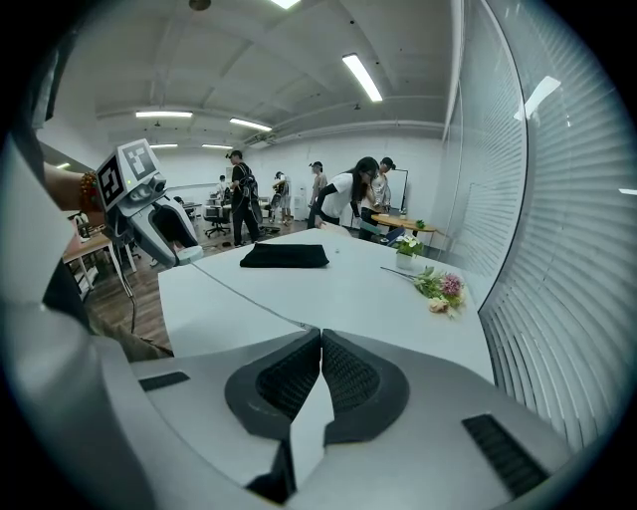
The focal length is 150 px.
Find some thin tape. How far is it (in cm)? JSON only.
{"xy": [249, 298], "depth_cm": 38.3}
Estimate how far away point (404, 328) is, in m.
0.318
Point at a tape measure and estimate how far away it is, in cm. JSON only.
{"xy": [190, 258], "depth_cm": 18.7}
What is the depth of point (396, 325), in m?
0.328
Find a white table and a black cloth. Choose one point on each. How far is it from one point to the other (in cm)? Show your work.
White table: at (398, 309), depth ≈ 38.1 cm
Black cloth: at (285, 256), depth ≈ 62.8 cm
Difference in the image plane ≈ 39.8 cm
Depth difference = 62.8 - 38.1 = 24.7 cm
Distance = √(difference in the image plane² + depth difference²) = √(39.8² + 24.7²) = 46.8 cm
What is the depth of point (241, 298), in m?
0.378
